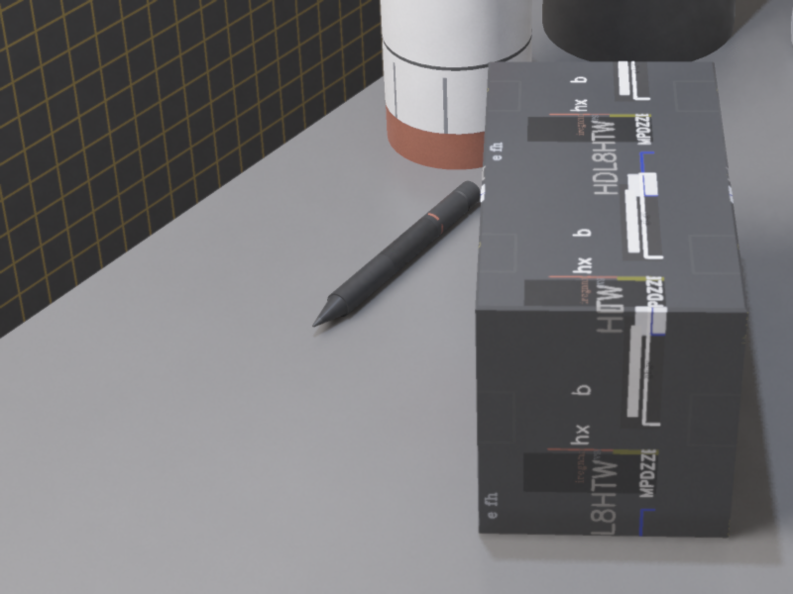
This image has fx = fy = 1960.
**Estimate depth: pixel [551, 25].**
769 mm

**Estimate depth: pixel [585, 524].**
540 mm

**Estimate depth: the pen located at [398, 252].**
644 mm

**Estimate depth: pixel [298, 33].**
1294 mm

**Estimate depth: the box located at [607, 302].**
498 mm

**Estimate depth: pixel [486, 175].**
549 mm

